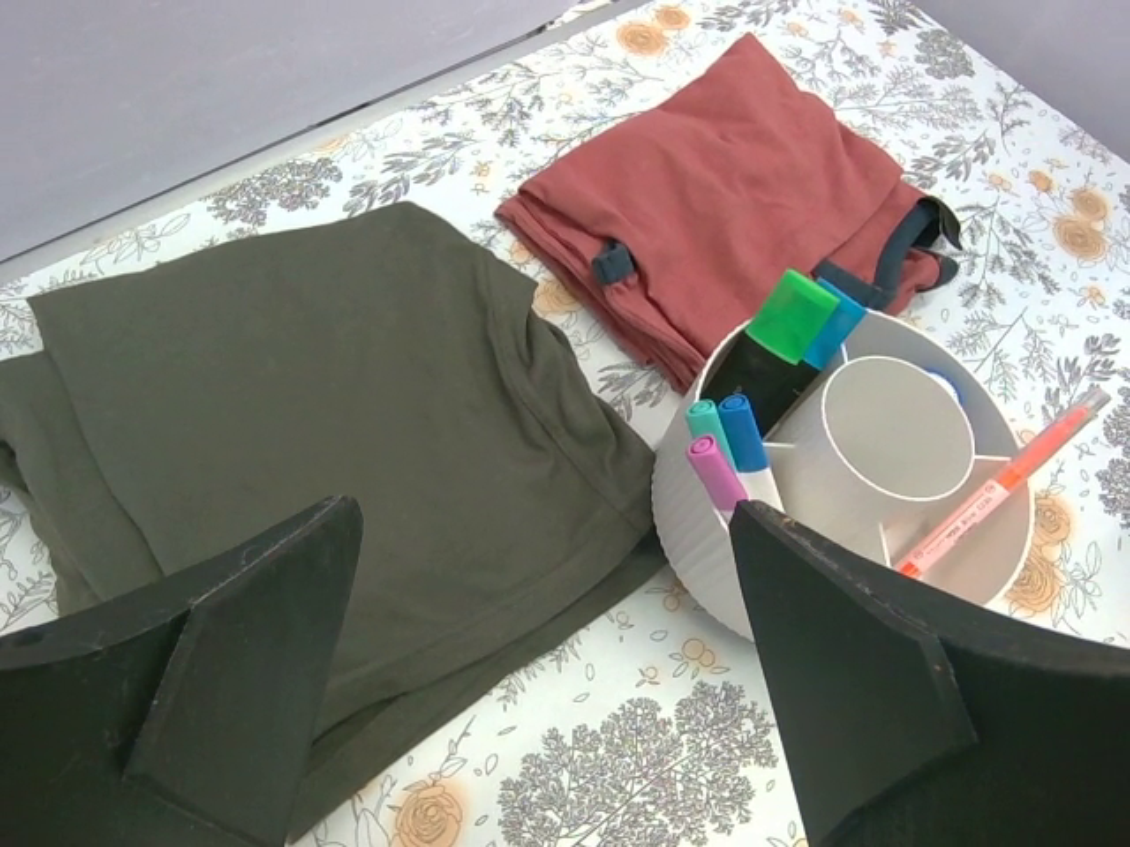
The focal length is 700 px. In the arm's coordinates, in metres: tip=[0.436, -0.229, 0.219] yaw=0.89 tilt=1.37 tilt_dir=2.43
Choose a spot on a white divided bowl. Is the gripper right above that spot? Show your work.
White divided bowl: pixel (876, 524)
Spot straight below the gripper: (492, 661)
Gap right in the image ≈ 0.142 m
Gap up in the image ≈ 0.041 m
Image right, in the arm's axes = (cos(yaw), sin(yaw)) = (cos(0.89), sin(0.89)) = (0.629, 0.777)
Image up, in the arm's axes = (-sin(yaw), cos(yaw)) = (-0.777, 0.629)
Move = gap right × image right + gap up × image up = 0.142 × (0.629, 0.777) + 0.041 × (-0.777, 0.629) = (0.057, 0.136) m
New position = tip + move = (0.436, -0.229) + (0.057, 0.136) = (0.493, -0.093) m
Distance to move = √(0.057² + 0.136²) = 0.147 m
Lined up (within 0.02 m)? 0.147 ≥ 0.02, so no
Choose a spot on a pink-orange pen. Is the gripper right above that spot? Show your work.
Pink-orange pen: pixel (1065, 427)
Spot straight below the gripper: (492, 661)
Gap right in the image ≈ 0.224 m
Gap up in the image ≈ 0.080 m
Image right, in the arm's axes = (cos(yaw), sin(yaw)) = (cos(0.89), sin(0.89)) = (0.629, 0.777)
Image up, in the arm's axes = (-sin(yaw), cos(yaw)) = (-0.777, 0.629)
Move = gap right × image right + gap up × image up = 0.224 × (0.629, 0.777) + 0.080 × (-0.777, 0.629) = (0.079, 0.224) m
New position = tip + move = (0.436, -0.229) + (0.079, 0.224) = (0.515, -0.005) m
Distance to move = √(0.079² + 0.224²) = 0.238 m
Lined up (within 0.02 m)? 0.238 ≥ 0.02, so no
